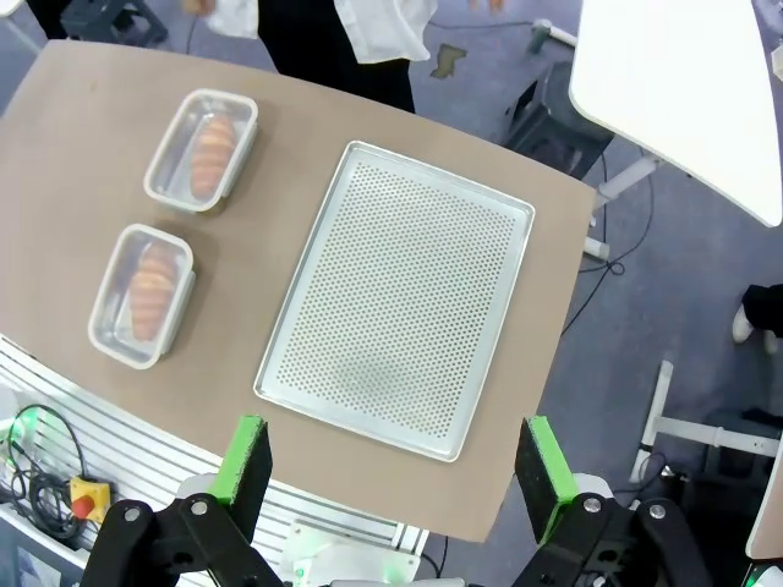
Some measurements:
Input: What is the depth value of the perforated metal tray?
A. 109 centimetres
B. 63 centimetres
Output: B.
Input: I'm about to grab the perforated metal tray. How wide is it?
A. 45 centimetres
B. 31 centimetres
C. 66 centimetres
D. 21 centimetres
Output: B.
